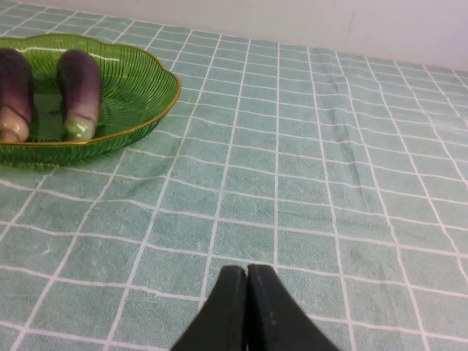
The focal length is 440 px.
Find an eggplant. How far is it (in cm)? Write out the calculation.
Position in the image: (79, 73)
Edges: (61, 95), (101, 95)
Size in pixels = 101 − 61 = 40 px
Actual size ≈ 3.6 cm
Depth = focal length × actual size / size in pixels = 440 × 3.6 / 40 = 39.6 cm
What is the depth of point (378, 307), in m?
0.300
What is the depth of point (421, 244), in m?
0.360
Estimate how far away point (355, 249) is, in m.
0.345
